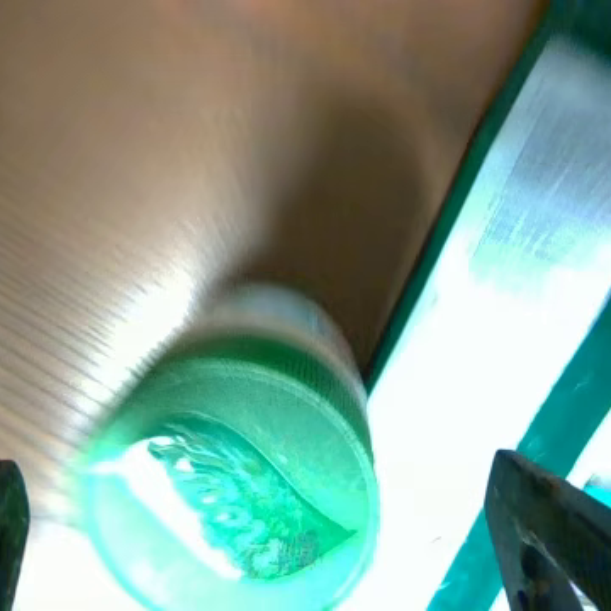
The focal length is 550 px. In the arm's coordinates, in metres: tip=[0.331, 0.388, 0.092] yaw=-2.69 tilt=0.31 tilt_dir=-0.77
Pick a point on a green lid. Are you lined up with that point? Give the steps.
Green lid: pixel (235, 494)
Where the gripper would land: (254, 464)
Gap right in the picture ~ -0.003 m
Gap up in the picture ~ -0.007 m
Picture right, in the arm's axes = (cos(yaw), sin(yaw)) = (cos(-2.69), sin(-2.69)) = (-0.900, -0.436)
Picture up, in the arm's axes = (-sin(yaw), cos(yaw)) = (0.436, -0.900)
Move = gap right * picture right + gap up * picture up = -0.003 * (-0.900, -0.436) + (-0.007) * (0.436, -0.900) = (0.000, 0.008) m
Target = tip + move = (0.331, 0.388) + (0.000, 0.008) = (0.331, 0.396) m
Distance to move = sqrt(0.000**2 + 0.008**2) = 0.008 m
Lined up (within 0.02 m)? 0.008 < 0.02, so yes
